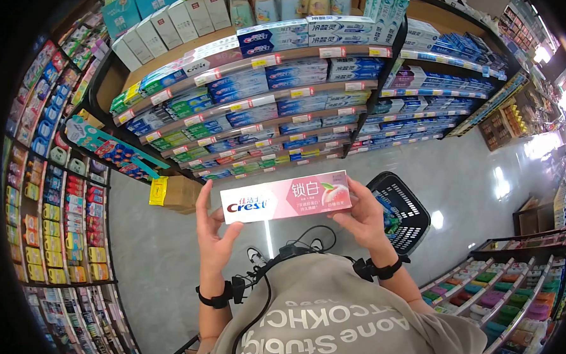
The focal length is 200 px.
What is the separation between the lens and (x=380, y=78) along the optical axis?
2.304 feet

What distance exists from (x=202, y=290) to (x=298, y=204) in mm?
267

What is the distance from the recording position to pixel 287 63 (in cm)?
61.9

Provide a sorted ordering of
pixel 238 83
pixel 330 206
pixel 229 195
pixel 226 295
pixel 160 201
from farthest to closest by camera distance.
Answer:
pixel 160 201 → pixel 238 83 → pixel 226 295 → pixel 229 195 → pixel 330 206

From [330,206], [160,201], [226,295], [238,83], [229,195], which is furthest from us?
[160,201]

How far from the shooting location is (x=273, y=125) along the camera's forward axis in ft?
3.368

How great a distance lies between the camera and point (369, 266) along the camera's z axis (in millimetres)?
368

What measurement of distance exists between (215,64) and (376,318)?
74.9 cm

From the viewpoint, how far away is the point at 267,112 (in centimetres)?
86.5

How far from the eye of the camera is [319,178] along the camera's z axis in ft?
0.923

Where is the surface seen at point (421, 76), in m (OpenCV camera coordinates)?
(0.686, -0.521, 0.704)

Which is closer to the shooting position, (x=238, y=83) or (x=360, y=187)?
(x=360, y=187)

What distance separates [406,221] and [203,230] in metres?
1.445

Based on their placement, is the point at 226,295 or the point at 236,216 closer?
the point at 236,216

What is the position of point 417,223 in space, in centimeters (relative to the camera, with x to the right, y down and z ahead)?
(92.6, 32.2, 109.1)

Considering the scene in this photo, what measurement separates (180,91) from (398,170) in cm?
175.9

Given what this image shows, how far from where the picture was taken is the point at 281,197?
0.293 m

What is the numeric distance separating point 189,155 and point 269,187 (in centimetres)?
95.5

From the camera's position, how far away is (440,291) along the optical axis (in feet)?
3.064

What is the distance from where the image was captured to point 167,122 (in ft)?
2.386

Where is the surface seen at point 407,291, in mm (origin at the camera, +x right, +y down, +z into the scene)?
(275, 258, 315)

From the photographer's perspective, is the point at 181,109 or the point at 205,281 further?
the point at 181,109

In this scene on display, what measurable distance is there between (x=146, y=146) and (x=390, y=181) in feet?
4.936
